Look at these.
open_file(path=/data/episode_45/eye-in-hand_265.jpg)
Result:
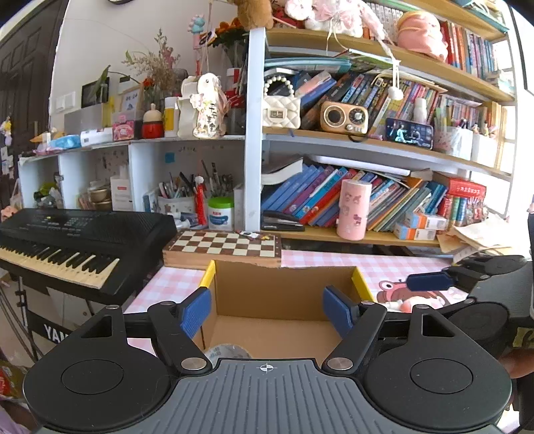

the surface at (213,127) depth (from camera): 24.0 inches
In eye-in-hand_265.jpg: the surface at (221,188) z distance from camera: 33.2 inches
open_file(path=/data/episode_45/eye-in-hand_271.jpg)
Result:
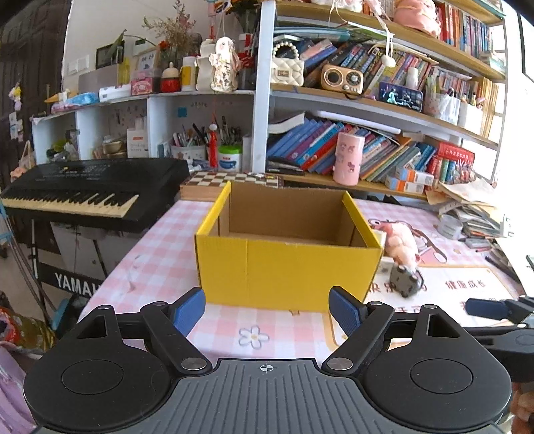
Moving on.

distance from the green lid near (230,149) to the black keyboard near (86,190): 20.2 inches
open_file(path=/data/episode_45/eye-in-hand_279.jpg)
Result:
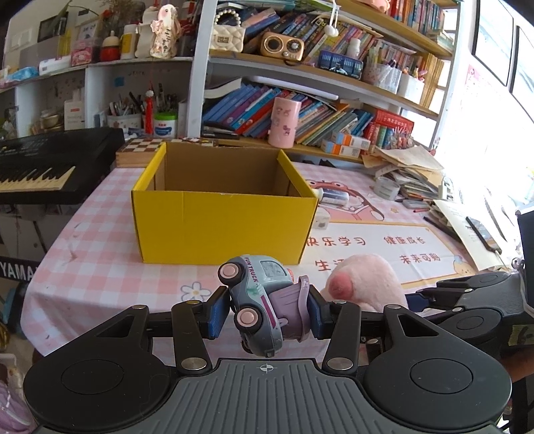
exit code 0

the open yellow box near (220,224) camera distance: 12.3 inches
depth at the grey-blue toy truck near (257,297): 4.8 inches
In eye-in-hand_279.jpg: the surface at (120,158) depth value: 21.9 inches
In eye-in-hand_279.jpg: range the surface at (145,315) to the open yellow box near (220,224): 9.2 inches
